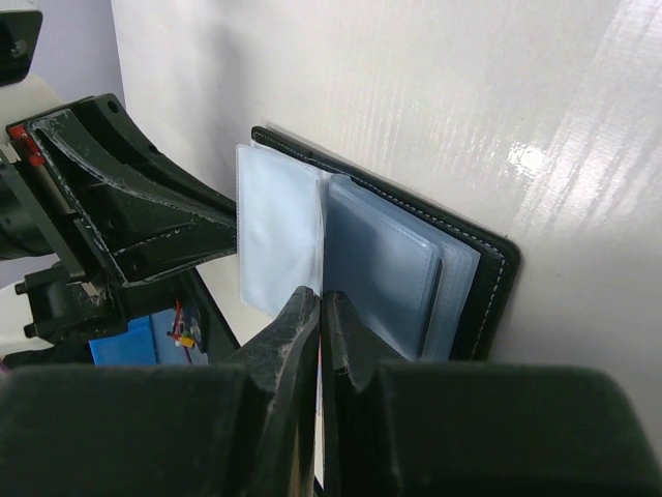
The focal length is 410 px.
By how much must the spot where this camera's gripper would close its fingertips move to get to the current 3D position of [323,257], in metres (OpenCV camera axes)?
(0.000, -0.014, 0.019)

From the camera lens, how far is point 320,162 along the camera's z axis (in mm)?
178

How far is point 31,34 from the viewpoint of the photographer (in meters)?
0.209

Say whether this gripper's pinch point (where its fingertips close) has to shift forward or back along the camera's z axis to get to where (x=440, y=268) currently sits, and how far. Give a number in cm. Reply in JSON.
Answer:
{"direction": "back", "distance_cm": 2.1}

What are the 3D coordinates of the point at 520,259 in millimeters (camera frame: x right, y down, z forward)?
(53, 4, 111)

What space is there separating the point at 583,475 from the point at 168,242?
9.04 inches

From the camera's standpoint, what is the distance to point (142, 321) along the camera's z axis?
0.832 m

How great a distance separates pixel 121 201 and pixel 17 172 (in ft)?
0.158

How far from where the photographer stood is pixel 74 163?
20.4cm

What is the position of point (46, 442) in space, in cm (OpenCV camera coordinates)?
(-2.0, 1.4, 2.9)

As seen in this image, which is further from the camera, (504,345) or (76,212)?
(76,212)

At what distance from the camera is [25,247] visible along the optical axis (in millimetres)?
239

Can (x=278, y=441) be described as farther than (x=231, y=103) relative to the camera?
No

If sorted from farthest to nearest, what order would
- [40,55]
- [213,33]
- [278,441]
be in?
[40,55] > [213,33] > [278,441]

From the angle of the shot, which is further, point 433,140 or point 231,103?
point 231,103

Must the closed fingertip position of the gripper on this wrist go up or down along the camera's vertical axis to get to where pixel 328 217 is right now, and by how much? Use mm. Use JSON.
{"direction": "up", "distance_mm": 30}

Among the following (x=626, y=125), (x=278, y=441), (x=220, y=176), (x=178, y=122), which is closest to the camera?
(x=278, y=441)

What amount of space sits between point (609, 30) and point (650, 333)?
0.065 metres

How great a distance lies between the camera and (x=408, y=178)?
140 millimetres

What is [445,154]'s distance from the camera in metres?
0.124

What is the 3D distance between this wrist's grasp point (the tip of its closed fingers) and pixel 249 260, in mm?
76

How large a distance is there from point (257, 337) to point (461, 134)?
0.264 ft

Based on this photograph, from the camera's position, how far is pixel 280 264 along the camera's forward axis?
0.196m

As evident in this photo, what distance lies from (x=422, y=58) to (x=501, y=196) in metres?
0.049

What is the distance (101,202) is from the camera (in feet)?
0.700

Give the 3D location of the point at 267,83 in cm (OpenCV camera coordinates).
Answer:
(-3.1, -8.3, 20.8)

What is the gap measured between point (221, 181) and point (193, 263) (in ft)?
0.269
